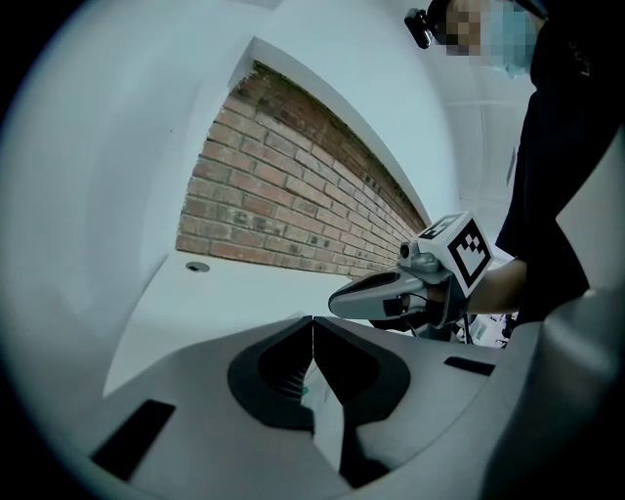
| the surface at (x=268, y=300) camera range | 34.6 cm |
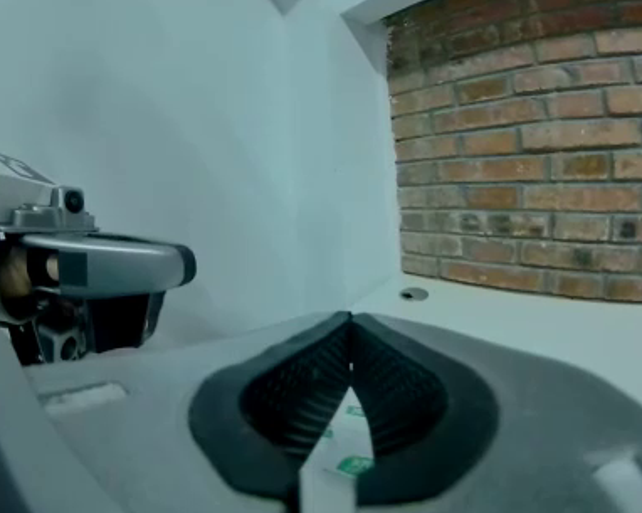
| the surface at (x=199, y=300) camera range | 50.6 cm |
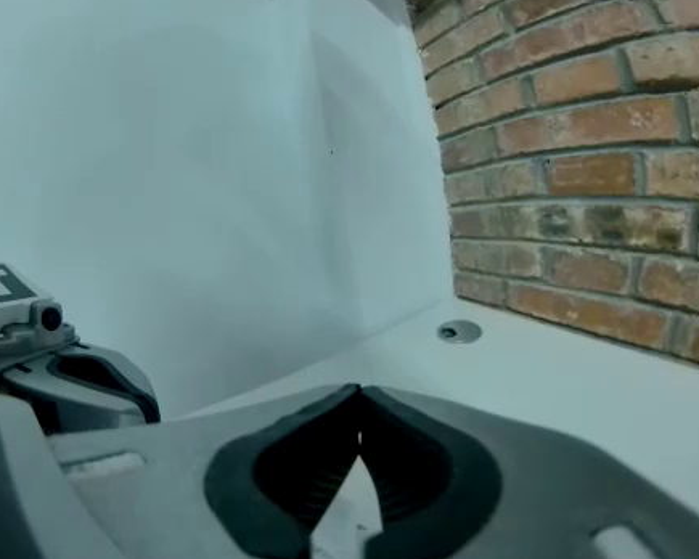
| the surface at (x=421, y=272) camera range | 42.4 cm |
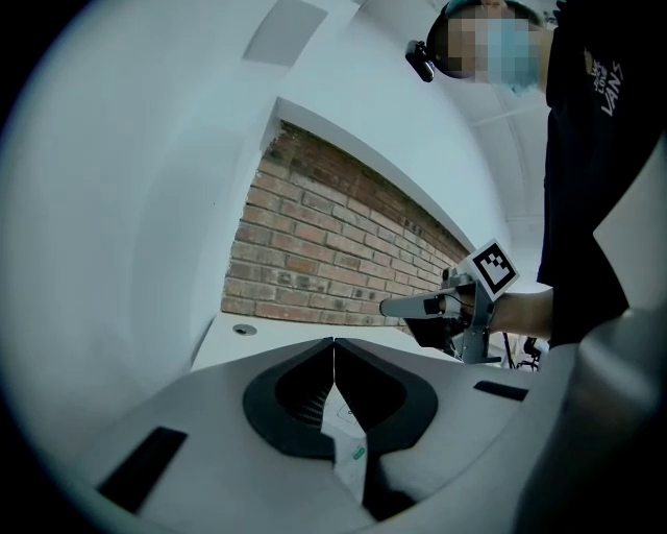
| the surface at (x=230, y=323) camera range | 38.8 cm |
